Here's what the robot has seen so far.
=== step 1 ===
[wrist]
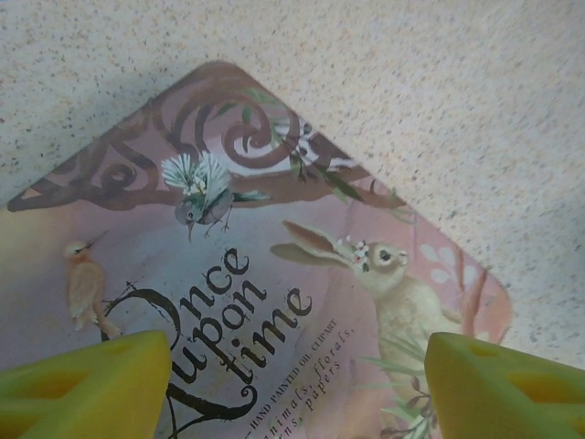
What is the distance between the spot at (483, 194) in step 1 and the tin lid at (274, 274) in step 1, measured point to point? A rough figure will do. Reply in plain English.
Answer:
The distance separating the spot at (483, 194) in step 1 and the tin lid at (274, 274) in step 1 is roughly 8 inches.
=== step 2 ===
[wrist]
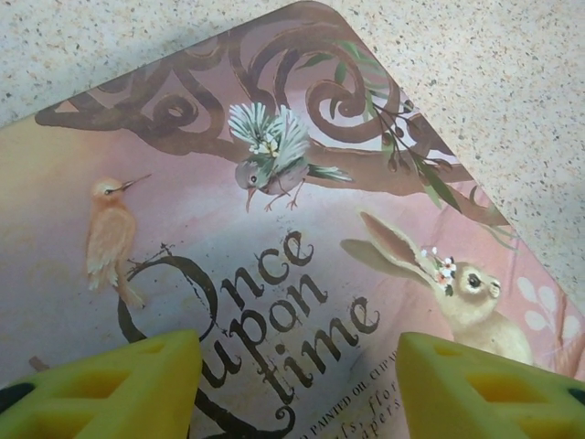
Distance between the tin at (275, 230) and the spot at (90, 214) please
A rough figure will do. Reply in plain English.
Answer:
distance from the tin at (275, 230) to the spot at (90, 214) is roughly 2 inches
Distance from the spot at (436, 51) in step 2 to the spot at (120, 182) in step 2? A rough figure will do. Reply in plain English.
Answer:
A straight line from the spot at (120, 182) in step 2 to the spot at (436, 51) in step 2 would be 10 inches long.
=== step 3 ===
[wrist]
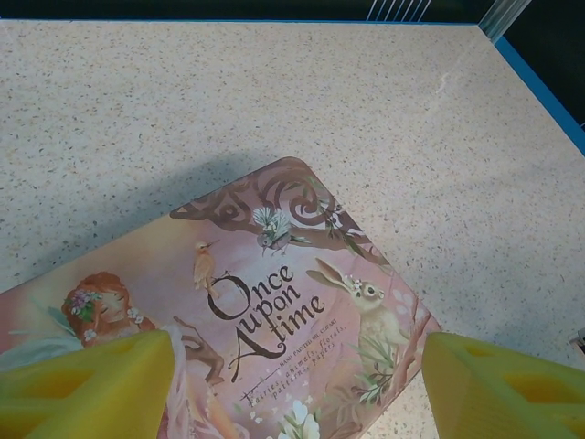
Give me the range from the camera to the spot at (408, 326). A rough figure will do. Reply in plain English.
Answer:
The spot at (408, 326) sits 9 inches from the camera.
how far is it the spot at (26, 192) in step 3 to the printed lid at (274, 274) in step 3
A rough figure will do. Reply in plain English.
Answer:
distance from the spot at (26, 192) in step 3 to the printed lid at (274, 274) in step 3 is roughly 9 inches
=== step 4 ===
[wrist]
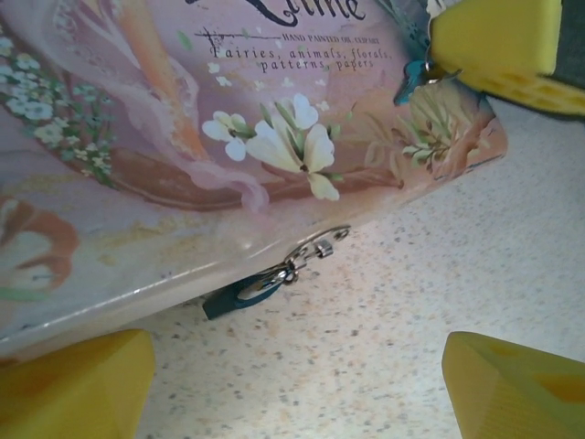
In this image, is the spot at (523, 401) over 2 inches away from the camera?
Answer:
Yes.
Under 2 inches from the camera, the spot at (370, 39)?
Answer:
No.
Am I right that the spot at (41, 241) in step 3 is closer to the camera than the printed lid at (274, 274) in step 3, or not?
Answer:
No.
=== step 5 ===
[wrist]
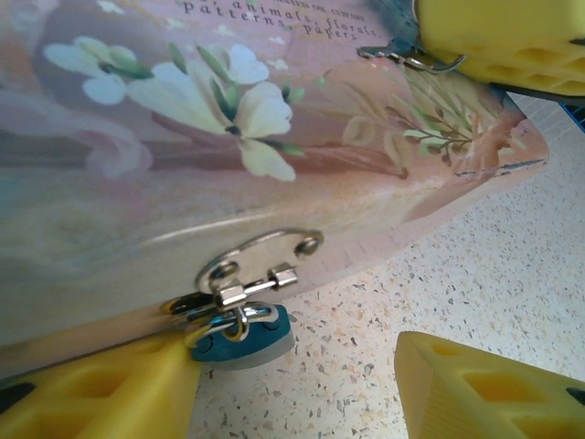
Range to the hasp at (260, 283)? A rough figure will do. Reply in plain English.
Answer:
Relative to the camera, the hasp at (260, 283) sits at a depth of 3 inches.
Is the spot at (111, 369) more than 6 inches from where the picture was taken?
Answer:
No.
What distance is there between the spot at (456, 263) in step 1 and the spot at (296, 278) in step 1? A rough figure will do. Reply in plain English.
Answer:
As the crow flies, the spot at (456, 263) in step 1 to the spot at (296, 278) in step 1 is 3 inches.
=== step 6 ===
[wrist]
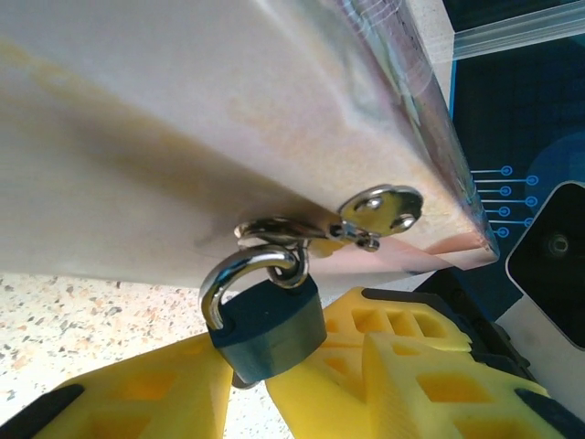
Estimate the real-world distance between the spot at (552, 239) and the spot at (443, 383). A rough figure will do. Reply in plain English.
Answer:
distance from the spot at (552, 239) to the spot at (443, 383) is roughly 3 inches
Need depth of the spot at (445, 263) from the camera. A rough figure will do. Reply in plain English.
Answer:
The depth at the spot at (445, 263) is 6 inches.
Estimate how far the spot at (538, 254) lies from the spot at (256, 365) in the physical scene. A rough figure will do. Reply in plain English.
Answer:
Taking depth into account, the spot at (256, 365) and the spot at (538, 254) are 4 inches apart.
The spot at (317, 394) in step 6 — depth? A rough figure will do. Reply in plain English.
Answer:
The camera's distance to the spot at (317, 394) in step 6 comes out to 4 inches.
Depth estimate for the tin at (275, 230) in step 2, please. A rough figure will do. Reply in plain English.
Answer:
The depth of the tin at (275, 230) in step 2 is 4 inches.
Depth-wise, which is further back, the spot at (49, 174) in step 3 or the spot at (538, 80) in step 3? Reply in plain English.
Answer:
Of the spot at (49, 174) in step 3 and the spot at (538, 80) in step 3, the more remote from the camera is the spot at (538, 80) in step 3.
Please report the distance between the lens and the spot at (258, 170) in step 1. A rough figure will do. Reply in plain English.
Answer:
The spot at (258, 170) in step 1 lies at roughly 6 inches from the camera.
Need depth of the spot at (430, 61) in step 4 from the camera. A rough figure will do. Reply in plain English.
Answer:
Measured from the camera, the spot at (430, 61) in step 4 is 5 inches away.
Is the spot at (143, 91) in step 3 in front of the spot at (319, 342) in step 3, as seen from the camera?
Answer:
No.
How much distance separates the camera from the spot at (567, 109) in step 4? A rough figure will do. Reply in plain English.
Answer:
Along the camera's viewing axis, the spot at (567, 109) in step 4 is 5 inches out.
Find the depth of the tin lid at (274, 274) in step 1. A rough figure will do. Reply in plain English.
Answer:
The range from the camera to the tin lid at (274, 274) in step 1 is 5 inches.
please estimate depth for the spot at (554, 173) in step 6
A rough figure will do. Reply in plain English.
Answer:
The camera is separated from the spot at (554, 173) in step 6 by 23 inches.
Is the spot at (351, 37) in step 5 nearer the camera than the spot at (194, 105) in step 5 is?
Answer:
No.
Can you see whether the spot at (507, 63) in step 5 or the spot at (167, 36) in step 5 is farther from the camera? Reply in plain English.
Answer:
Out of the spot at (507, 63) in step 5 and the spot at (167, 36) in step 5, the one further from the camera is the spot at (507, 63) in step 5.
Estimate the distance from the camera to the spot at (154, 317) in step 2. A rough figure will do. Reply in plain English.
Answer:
The depth of the spot at (154, 317) in step 2 is 4 inches.
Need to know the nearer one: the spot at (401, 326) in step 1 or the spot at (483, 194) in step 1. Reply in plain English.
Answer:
Between the spot at (401, 326) in step 1 and the spot at (483, 194) in step 1, the one closer to the camera is the spot at (401, 326) in step 1.
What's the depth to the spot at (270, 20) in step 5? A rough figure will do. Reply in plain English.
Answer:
The distance between the lens and the spot at (270, 20) in step 5 is 3 inches.
